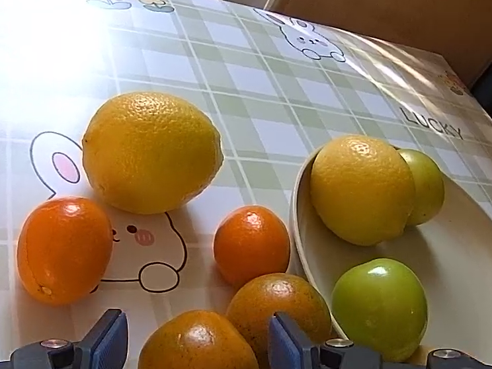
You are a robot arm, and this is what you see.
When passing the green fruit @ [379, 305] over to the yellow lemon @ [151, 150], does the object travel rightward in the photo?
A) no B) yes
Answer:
A) no
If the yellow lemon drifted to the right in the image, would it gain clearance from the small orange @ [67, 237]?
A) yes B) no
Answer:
A) yes
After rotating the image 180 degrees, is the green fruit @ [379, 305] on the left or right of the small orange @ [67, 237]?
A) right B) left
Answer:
B) left
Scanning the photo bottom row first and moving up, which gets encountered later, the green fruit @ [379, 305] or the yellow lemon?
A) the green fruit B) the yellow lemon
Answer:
B) the yellow lemon
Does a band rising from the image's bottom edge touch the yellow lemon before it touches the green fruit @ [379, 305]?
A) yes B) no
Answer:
B) no
